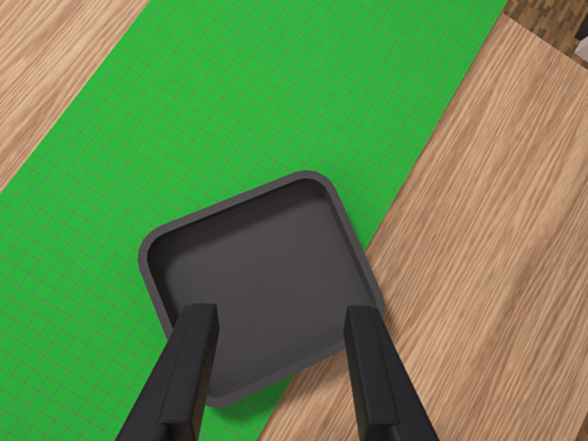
Q: The tray at (263, 279): less than 40 centimetres from camera? Answer yes or no.
A: Yes.
Q: How much further from the lens than the spot at pixel (567, 211) is the spot at pixel (584, 10), in centimeters? Digits only.
A: 103.2
Q: Which one is deeper in the image, the spot at pixel (539, 33) or the spot at pixel (84, 35)?
A: spot at pixel (539, 33)
Q: The spot at pixel (277, 268) — depth, in centimeters? Digits only.
A: 22.3
Q: distance from camera to the spot at pixel (344, 197), in centimeters? Digits only.
A: 23.6
Q: depth from camera for the spot at pixel (166, 236)
[centimeters] Digits only.
A: 21.8
Q: If you stretched a string from the spot at pixel (584, 10) straight to the tray at (263, 279), how long would it be, in centimeters? Digits only.
A: 167.6
